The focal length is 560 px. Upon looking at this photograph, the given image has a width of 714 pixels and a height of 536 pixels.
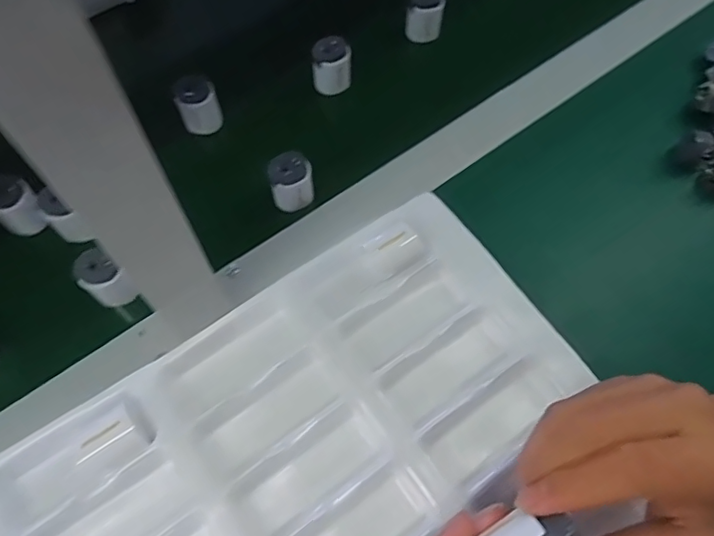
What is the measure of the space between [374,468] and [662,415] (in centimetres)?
16.7

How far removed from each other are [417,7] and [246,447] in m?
0.39

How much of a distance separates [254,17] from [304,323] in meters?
0.78

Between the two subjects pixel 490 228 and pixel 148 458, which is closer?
pixel 148 458

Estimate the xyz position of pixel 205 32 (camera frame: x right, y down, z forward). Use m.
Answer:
(-0.253, -0.394, 0.937)

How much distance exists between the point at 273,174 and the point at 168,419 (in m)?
0.18

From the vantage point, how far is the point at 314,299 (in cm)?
38.4

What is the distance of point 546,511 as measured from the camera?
230 millimetres

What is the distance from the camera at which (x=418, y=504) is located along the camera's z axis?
0.33m

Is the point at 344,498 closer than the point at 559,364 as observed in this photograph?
Yes

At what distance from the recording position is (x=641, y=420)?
0.24 m

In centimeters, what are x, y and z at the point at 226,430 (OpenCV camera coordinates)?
(-8.1, 10.1, 34.9)

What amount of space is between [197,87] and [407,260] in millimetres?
219

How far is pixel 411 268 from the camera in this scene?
1.277 feet

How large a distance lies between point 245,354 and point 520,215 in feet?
1.90

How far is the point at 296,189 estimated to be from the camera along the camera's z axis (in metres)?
0.41

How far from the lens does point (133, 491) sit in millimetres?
326

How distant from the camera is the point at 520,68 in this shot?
91.8cm

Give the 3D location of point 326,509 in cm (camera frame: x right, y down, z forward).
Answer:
(-1.7, 13.5, 31.4)

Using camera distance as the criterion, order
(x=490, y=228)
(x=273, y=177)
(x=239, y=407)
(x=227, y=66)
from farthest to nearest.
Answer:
(x=227, y=66) > (x=490, y=228) > (x=273, y=177) > (x=239, y=407)

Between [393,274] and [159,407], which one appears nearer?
[159,407]

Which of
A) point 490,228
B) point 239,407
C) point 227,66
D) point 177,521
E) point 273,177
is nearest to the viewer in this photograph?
point 177,521

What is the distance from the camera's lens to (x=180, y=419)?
0.35 meters
